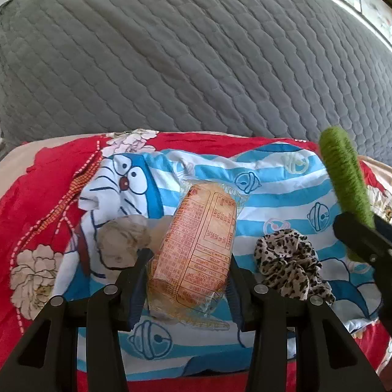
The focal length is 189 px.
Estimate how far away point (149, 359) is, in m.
0.107
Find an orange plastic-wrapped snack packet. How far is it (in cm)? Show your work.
Pixel: (197, 248)
Opposite edges: (159, 249), (231, 256)
Apparent span = √((231 − 159)² + (256 − 249)²) = 72 px
Physical span ≈ 4.1 cm
Distance from the camera = focal length × physical span / apparent span = 189 × 4.1 / 72 = 10.8 cm
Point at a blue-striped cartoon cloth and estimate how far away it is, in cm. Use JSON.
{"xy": [276, 190], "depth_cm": 23.6}
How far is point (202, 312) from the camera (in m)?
0.091
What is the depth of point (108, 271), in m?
0.137
